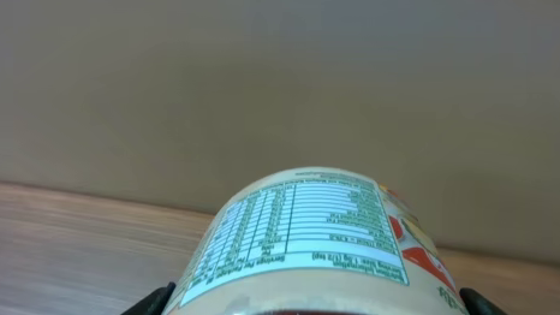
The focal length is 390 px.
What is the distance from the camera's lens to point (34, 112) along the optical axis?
0.28 m

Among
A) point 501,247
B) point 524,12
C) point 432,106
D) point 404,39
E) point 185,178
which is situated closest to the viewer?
point 524,12

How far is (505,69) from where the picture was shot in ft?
0.50

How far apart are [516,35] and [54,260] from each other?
322 millimetres

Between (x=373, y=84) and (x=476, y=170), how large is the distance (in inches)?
3.04

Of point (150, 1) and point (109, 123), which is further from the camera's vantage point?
point (109, 123)

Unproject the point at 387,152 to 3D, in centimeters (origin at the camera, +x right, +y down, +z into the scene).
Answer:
(6.0, -0.3, 21.1)

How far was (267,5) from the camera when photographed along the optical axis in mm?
168

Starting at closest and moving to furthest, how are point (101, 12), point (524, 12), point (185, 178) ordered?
point (524, 12) < point (101, 12) < point (185, 178)

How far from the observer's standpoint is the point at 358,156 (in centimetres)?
22.1

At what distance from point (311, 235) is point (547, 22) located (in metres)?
0.13

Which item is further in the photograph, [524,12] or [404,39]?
[404,39]

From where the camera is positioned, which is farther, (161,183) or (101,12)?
(161,183)

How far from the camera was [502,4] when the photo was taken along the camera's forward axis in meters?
0.14

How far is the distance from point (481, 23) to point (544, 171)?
3.72 inches

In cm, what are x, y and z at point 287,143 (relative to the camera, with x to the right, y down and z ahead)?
(0.5, -0.8, 23.0)

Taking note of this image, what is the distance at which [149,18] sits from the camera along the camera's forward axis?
7.60 inches

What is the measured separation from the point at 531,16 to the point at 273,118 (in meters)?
0.13

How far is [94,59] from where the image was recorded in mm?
225

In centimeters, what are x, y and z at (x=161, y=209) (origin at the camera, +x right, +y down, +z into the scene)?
(-9.1, 4.1, 31.3)

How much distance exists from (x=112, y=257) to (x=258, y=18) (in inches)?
8.25

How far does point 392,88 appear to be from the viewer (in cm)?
17.8

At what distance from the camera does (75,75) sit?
23.9 cm
